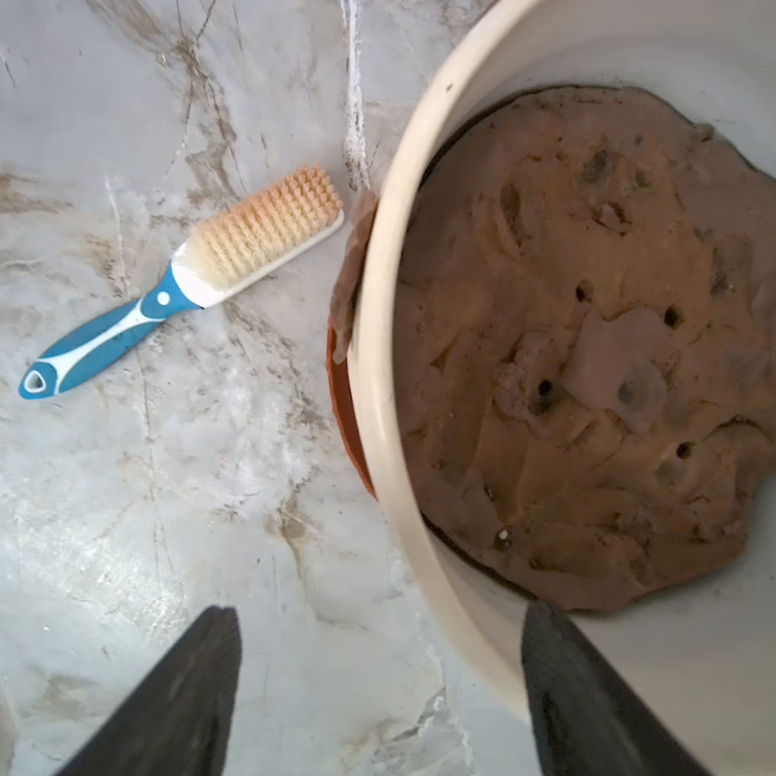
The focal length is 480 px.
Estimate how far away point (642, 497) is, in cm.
18.0
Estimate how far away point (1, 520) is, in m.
0.256
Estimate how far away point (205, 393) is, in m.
0.267
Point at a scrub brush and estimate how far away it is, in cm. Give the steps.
Location: (262, 231)
Edges: (23, 378), (333, 187)
Size in the image = sqrt((333 - 23)^2 + (378 - 187)^2) = 364 px
True size ≈ 18.5 cm
Distance = focal length * true size / size in the image = 480 * 18.5 / 364 = 24.4 cm
